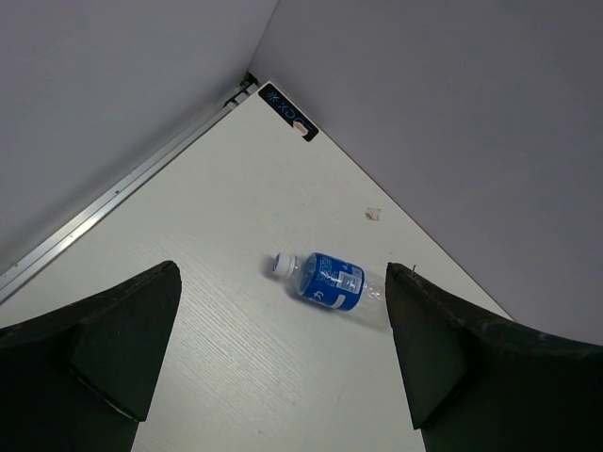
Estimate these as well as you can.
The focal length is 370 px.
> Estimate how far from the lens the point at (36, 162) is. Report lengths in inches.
Looks like 12.3 inches.
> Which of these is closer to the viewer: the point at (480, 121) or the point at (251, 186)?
The point at (480, 121) is nearer.
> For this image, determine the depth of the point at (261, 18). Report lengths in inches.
Looks like 19.1 inches.
